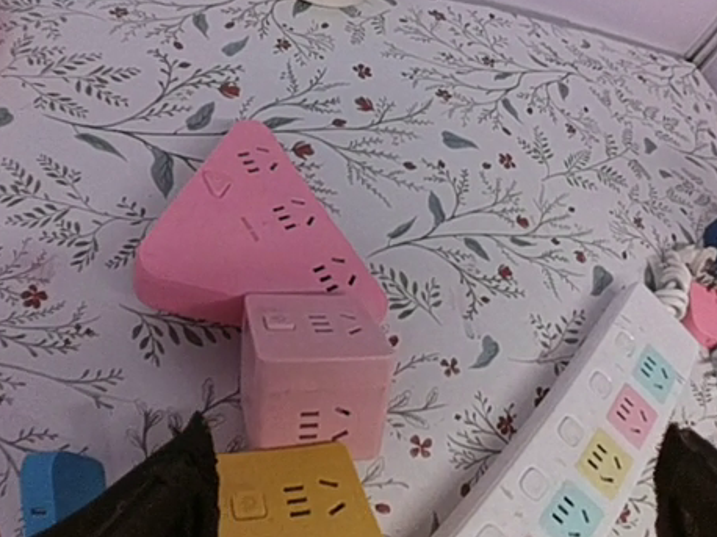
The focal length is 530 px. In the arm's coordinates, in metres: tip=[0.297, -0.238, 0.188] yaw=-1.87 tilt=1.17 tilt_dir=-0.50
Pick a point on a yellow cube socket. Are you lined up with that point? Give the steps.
Yellow cube socket: pixel (295, 511)
Spot straight below the gripper: (313, 507)
Error right in the picture ≈ -0.007 m
Error up in the picture ≈ -0.002 m
Picture right, in the arm's axes = (cos(yaw), sin(yaw)) = (cos(-1.87), sin(-1.87)) = (-0.295, -0.956)
Picture up, in the arm's axes = (-sin(yaw), cos(yaw)) = (0.956, -0.295)
Move = error right · picture right + error up · picture up = -0.007 · (-0.295, -0.956) + (-0.002) · (0.956, -0.295) = (0.000, 0.007) m
New position = tip + move = (0.297, -0.238) + (0.000, 0.007) = (0.297, -0.231) m
Length of the move = √(0.000² + 0.007²) = 0.007 m
Lined up (within 0.02 m)? 0.007 < 0.02, so yes
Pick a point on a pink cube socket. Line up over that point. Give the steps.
Pink cube socket: pixel (317, 354)
Spot straight below the gripper: (313, 507)
Error right in the picture ≈ -0.006 m
Error up in the picture ≈ 0.060 m
Picture right, in the arm's axes = (cos(yaw), sin(yaw)) = (cos(-1.87), sin(-1.87)) = (-0.295, -0.956)
Picture up, in the arm's axes = (-sin(yaw), cos(yaw)) = (0.956, -0.295)
Move = error right · picture right + error up · picture up = -0.006 · (-0.295, -0.956) + 0.060 · (0.956, -0.295) = (0.059, -0.012) m
New position = tip + move = (0.297, -0.238) + (0.059, -0.012) = (0.356, -0.250) m
Length of the move = √(0.059² + (-0.012)²) = 0.060 m
Lined up to begin with (within 0.02 m)? 0.060 ≥ 0.02, so no
